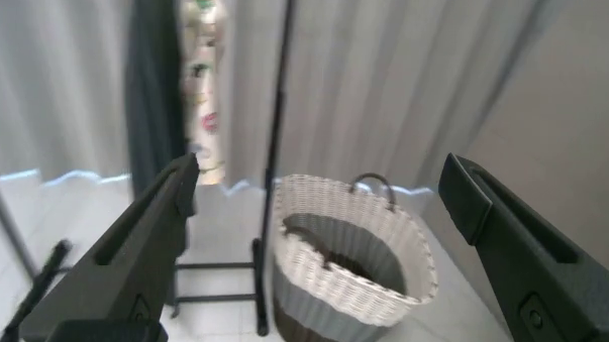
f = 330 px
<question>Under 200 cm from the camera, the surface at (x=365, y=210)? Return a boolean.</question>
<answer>true</answer>
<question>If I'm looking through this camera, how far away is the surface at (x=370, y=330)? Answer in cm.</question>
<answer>81.9 cm</answer>
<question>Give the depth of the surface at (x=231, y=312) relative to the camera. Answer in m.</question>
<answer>1.086 m</answer>
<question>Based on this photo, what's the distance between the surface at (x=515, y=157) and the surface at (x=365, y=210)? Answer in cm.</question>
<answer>69.8 cm</answer>
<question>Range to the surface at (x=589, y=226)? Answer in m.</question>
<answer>0.970 m</answer>
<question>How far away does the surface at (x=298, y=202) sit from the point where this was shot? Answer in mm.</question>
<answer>1071 mm</answer>
